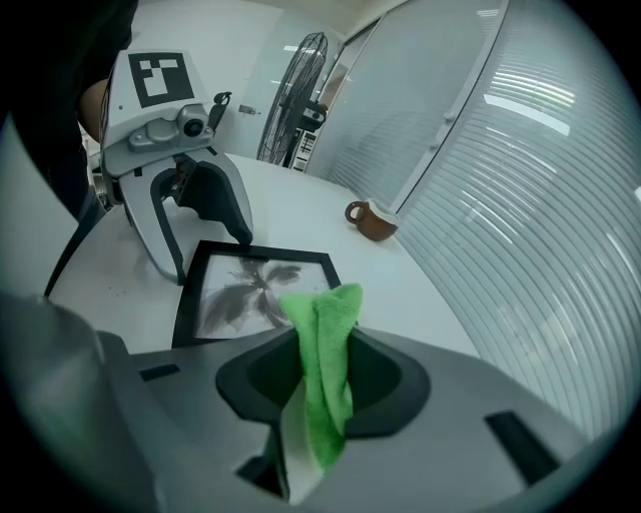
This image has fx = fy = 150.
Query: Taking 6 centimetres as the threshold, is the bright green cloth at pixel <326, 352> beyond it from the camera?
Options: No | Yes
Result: Yes
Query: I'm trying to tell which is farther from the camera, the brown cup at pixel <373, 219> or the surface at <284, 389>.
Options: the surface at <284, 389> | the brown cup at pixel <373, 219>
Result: the brown cup at pixel <373, 219>
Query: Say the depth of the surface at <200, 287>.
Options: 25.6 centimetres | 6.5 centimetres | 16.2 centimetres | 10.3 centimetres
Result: 10.3 centimetres
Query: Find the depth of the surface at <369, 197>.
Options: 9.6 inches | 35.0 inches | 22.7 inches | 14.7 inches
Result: 22.7 inches
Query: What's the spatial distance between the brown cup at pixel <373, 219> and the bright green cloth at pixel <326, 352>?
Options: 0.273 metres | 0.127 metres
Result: 0.273 metres
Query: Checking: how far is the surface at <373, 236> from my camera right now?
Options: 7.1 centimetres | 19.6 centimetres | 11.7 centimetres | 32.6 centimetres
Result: 32.6 centimetres
